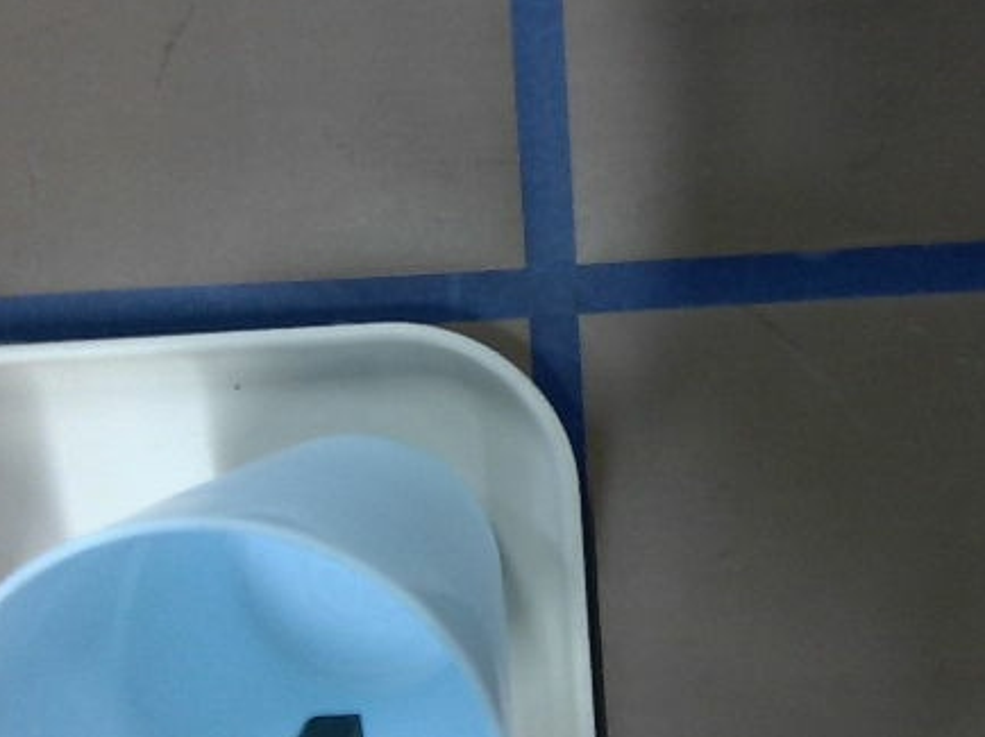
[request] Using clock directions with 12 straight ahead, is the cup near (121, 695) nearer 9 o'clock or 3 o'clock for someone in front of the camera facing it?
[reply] 3 o'clock
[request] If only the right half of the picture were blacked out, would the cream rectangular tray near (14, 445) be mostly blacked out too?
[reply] no
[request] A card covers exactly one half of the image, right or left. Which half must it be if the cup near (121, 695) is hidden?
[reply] left
